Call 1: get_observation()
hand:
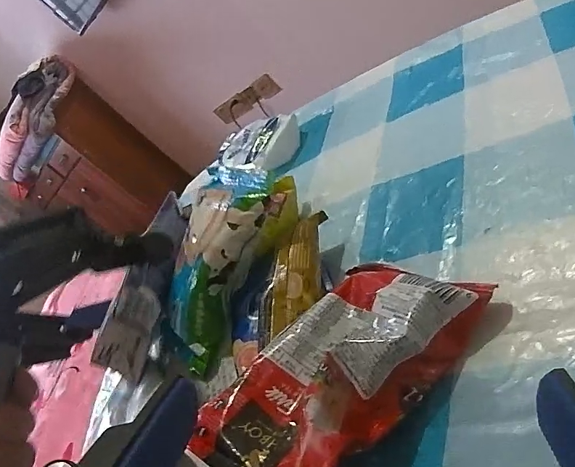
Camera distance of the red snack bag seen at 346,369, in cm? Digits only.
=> 14.5
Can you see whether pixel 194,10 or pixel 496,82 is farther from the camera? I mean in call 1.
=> pixel 194,10
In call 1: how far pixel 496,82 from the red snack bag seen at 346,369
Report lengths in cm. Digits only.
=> 17.8
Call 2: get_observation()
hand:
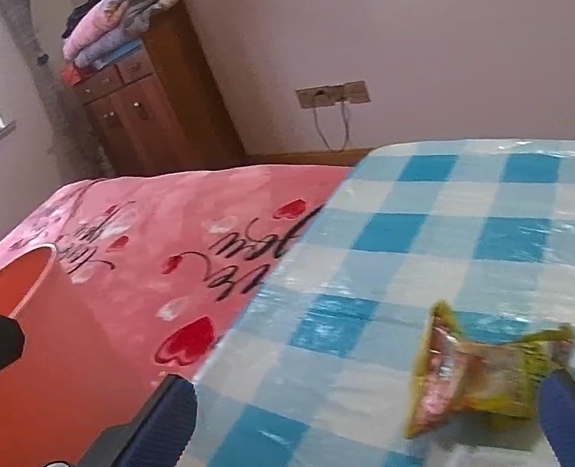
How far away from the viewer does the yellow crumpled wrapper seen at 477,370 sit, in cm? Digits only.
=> 20.5
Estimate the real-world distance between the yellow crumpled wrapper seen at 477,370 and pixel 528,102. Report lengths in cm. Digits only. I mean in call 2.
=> 138.0
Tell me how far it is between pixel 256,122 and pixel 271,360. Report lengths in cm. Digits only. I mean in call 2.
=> 193.1
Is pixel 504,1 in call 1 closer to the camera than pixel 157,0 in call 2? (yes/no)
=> yes
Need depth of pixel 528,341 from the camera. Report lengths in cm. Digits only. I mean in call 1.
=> 12.9
